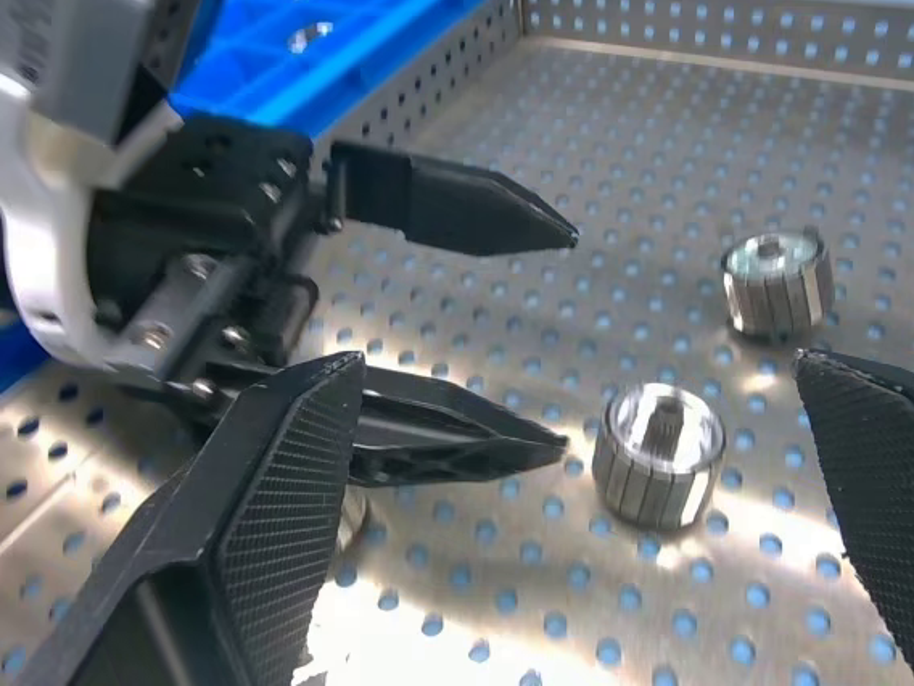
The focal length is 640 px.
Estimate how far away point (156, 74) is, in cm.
11.8
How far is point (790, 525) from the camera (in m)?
0.19
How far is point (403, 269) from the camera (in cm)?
30.2
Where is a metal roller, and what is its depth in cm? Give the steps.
Position in the image: (660, 443)
Opposite edges: (631, 521), (679, 388)
Apparent span = √((679 - 631)² + (521 - 388)²) = 141 px
Actual span ≈ 4.4 cm
Distance from the camera = focal length · actual span / apparent span = 640 · 4.4 / 141 = 20.0 cm
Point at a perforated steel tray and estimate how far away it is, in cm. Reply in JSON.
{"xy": [687, 139], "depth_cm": 35.4}
